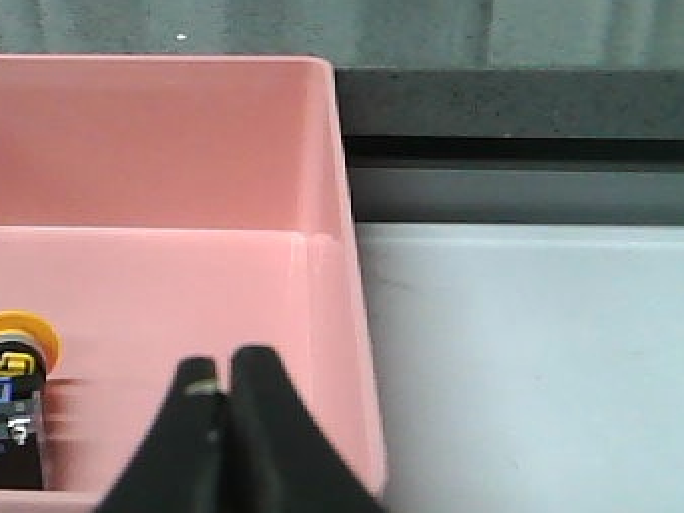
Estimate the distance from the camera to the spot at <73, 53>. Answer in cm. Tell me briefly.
About 51.9 cm from the camera.

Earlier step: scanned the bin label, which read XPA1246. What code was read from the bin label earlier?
XPA1246

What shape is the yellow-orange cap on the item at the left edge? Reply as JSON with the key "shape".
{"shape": "round"}

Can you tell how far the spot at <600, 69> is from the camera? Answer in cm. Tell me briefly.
Somewhere near 52.1 cm.

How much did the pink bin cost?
Can't tell from the photo.

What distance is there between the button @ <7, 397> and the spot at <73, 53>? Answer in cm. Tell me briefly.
I'd say 24.2 cm.

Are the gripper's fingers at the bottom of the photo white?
No, the gripper's fingers are black or very dark.

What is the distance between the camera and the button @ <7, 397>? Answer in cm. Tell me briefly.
Roughly 34.2 cm.

